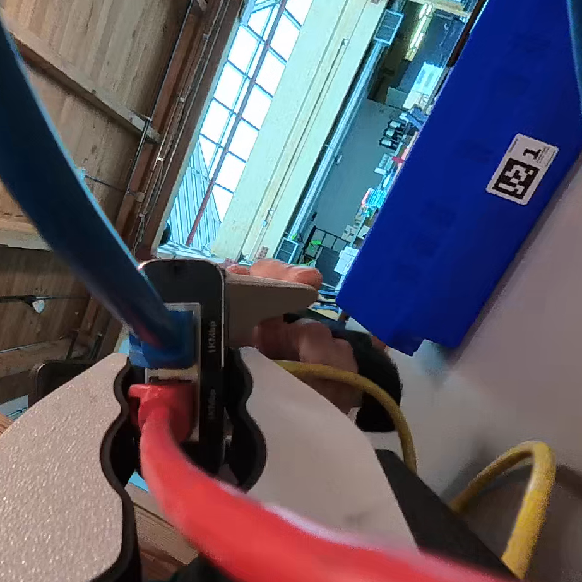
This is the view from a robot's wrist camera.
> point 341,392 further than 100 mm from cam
Yes
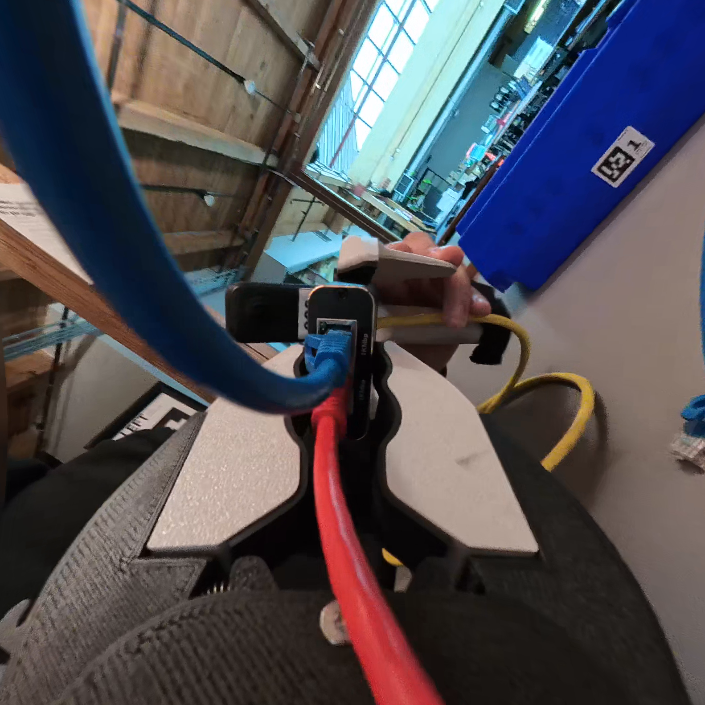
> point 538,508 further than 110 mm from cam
No
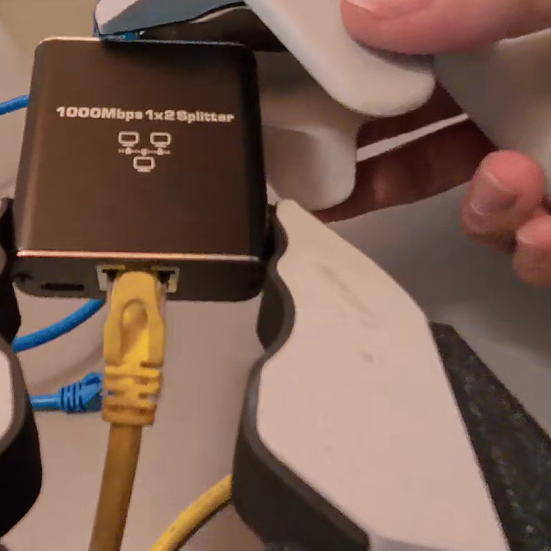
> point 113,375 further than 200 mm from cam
No
